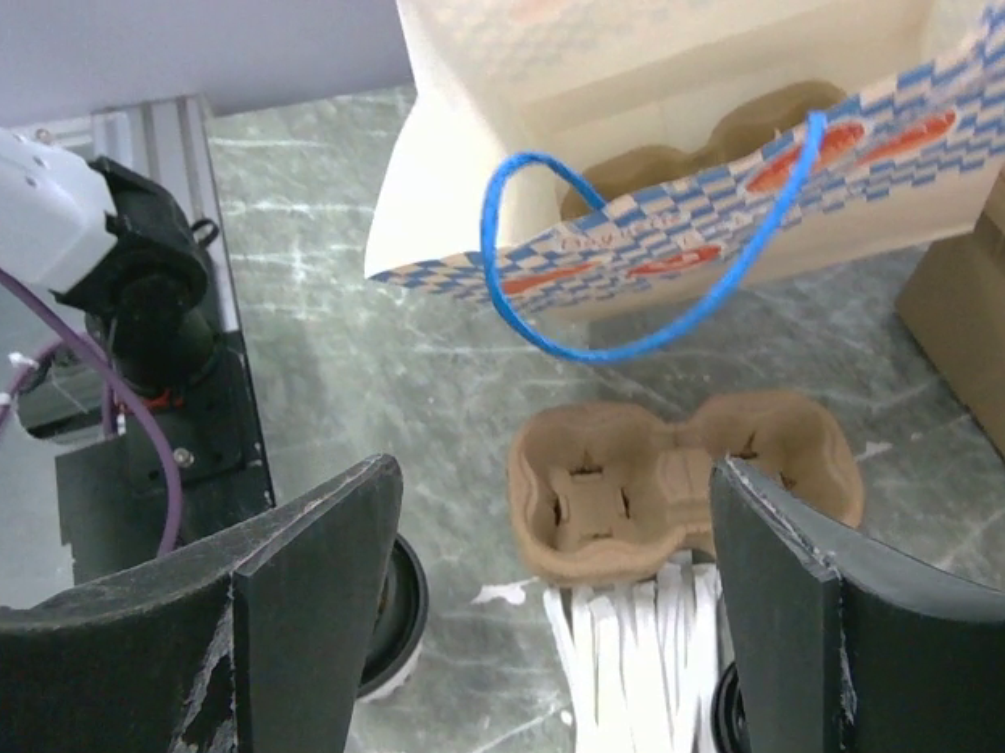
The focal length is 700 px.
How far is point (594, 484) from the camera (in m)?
0.455
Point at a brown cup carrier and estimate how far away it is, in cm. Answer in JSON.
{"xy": [610, 468], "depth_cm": 45.9}
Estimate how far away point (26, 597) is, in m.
0.416
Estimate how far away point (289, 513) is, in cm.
10.9
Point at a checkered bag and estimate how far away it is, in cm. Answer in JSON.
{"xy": [576, 79], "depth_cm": 38.4}
